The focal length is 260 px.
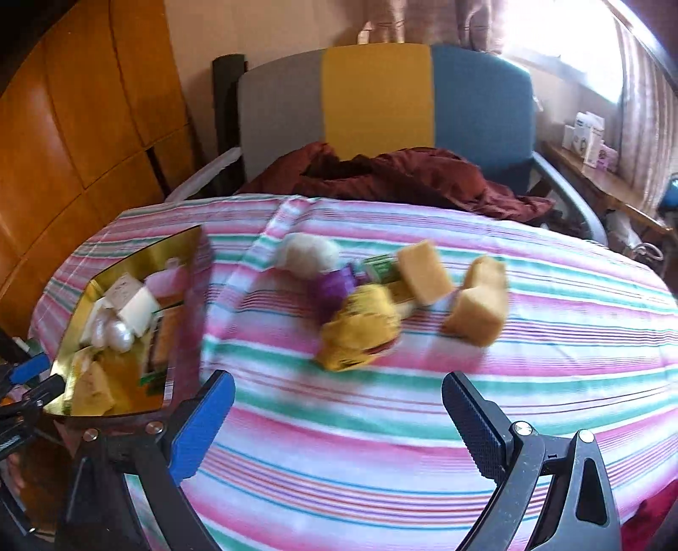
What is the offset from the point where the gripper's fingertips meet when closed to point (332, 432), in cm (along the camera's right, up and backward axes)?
(-0.5, -7.3, -6.0)

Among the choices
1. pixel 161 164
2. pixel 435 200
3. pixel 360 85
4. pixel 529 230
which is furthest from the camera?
pixel 161 164

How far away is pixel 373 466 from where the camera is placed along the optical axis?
168 millimetres

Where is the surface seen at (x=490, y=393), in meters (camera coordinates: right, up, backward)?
(0.138, -0.088, -0.195)

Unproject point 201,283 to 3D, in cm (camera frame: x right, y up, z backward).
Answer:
(-16.5, 1.6, -28.4)

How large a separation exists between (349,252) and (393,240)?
6.5cm

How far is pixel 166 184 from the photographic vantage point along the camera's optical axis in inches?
40.55

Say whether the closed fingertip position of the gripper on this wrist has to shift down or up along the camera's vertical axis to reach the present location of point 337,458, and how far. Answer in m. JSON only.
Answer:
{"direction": "down", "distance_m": 0.089}

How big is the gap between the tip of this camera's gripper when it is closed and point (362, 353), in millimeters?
80

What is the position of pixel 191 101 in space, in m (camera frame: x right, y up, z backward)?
(-0.817, 1.094, -0.974)

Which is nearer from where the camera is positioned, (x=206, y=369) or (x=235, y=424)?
(x=235, y=424)

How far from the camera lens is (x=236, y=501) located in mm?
149

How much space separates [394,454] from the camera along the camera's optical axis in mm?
173

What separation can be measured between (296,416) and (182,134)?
5.023ft

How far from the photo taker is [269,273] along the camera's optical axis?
324mm

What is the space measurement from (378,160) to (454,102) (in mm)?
471

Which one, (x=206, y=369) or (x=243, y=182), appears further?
(x=243, y=182)

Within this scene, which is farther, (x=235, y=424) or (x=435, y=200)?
(x=435, y=200)

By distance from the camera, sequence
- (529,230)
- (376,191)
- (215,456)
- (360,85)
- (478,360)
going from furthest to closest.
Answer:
(360,85) > (376,191) > (529,230) > (478,360) > (215,456)

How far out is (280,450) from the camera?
18.1 centimetres

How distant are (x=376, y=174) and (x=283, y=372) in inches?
16.79

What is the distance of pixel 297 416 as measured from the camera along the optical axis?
20.1cm

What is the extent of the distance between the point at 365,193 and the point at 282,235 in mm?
203

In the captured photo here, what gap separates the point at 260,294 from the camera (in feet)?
0.978

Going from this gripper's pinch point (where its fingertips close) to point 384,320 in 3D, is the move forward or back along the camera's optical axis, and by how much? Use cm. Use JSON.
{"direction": "forward", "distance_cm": 6.3}

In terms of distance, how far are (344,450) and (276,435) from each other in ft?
0.188

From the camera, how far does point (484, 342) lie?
0.732 ft
